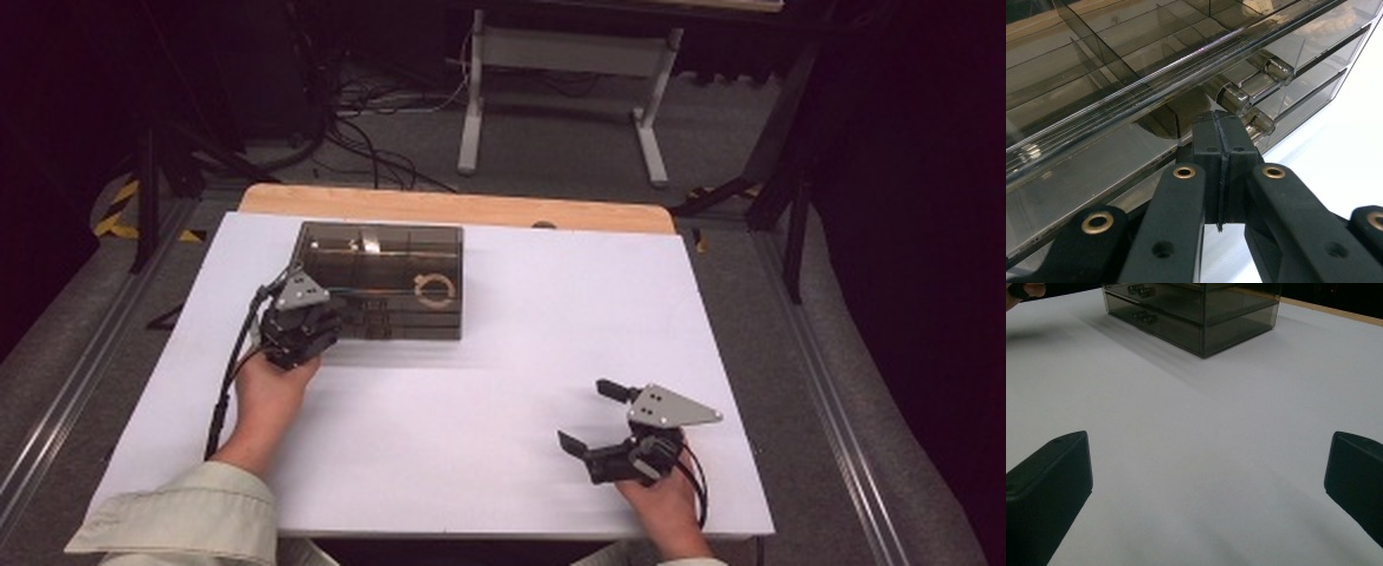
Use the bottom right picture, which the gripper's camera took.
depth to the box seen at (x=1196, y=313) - 26.4 centimeters
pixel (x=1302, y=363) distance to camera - 27.7 centimeters
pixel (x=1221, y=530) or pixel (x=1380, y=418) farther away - pixel (x=1380, y=418)
